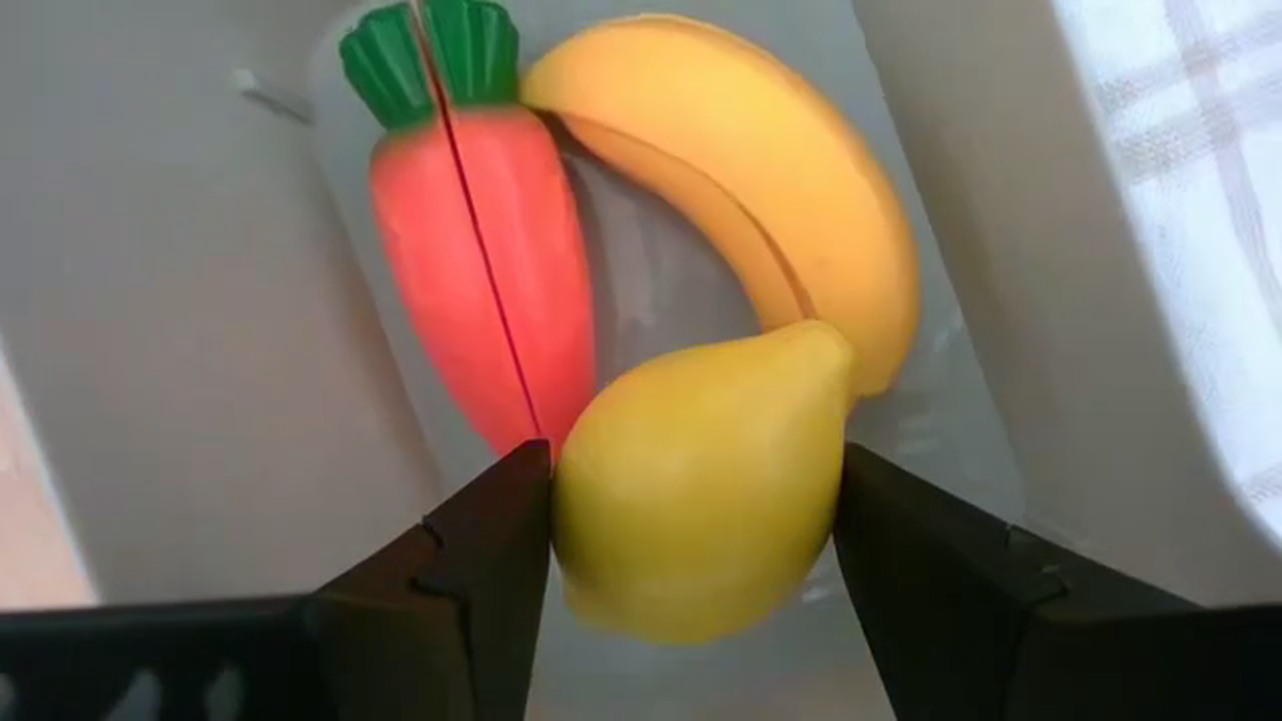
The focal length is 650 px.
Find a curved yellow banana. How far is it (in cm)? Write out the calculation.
Position in the image: (752, 169)
Edge pixels: (704, 234), (829, 103)
Apparent size = √((829 - 704)² + (234 - 103)²) = 181 px
Real size ≈ 3.0 cm
Distance = focal length × real size / apparent size = 650 × 3.0 / 181 = 10.8 cm
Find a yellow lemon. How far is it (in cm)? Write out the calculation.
Position in the image: (692, 481)
Edge pixels: (673, 644), (718, 343)
Apparent size = √((718 - 673)² + (644 - 343)²) = 304 px
Real size ≈ 4.2 cm
Distance = focal length × real size / apparent size = 650 × 4.2 / 304 = 9.0 cm
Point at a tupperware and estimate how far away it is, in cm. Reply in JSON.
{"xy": [183, 301], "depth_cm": 9.6}
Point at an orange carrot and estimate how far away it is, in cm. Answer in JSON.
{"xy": [483, 263], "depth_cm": 11.1}
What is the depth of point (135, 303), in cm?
8.8
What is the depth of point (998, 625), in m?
0.065
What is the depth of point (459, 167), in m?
0.110
